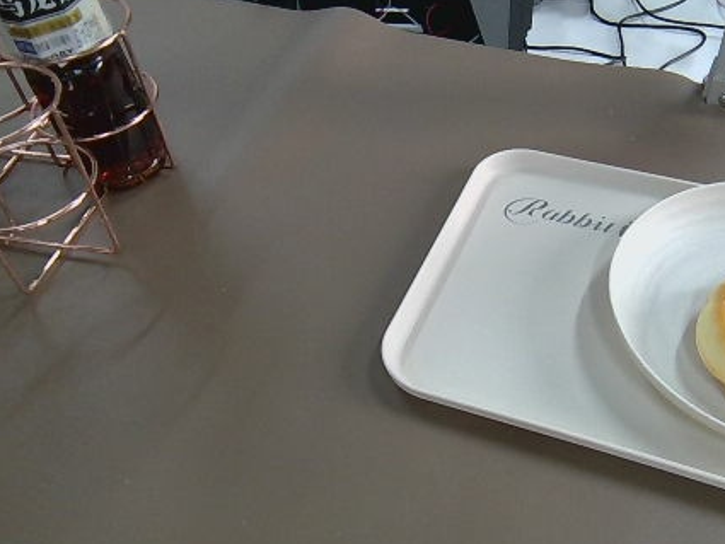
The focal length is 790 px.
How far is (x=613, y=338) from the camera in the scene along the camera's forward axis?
1.477 feet

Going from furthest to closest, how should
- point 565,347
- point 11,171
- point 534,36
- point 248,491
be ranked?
point 534,36, point 11,171, point 565,347, point 248,491

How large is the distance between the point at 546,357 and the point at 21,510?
0.963ft

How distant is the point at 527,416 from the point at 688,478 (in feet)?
0.289

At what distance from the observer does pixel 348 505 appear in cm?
39.9

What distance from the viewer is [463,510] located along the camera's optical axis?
38.9 centimetres

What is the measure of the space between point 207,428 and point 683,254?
1.004 ft

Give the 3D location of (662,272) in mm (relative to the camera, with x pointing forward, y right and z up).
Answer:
(474, 185, 0)

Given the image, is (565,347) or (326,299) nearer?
(565,347)

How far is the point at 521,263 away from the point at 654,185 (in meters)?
0.115

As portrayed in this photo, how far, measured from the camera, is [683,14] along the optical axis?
884 mm

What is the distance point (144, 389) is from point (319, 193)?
0.615ft

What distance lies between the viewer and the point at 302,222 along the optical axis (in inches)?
21.65

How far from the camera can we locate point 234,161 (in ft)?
1.980

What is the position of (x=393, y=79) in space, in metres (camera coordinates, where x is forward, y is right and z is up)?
(0.657, 0.026, 0.158)

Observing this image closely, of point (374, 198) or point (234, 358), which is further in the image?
point (374, 198)

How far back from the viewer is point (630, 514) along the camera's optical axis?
37.6cm

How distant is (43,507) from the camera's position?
0.420 m

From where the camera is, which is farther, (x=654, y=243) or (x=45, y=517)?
(x=654, y=243)

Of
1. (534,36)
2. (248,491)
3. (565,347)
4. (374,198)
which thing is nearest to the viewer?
(248,491)

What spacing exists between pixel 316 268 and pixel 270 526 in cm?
17.9

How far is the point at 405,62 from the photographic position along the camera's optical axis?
673 mm

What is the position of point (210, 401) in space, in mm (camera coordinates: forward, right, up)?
(455, -86, -74)
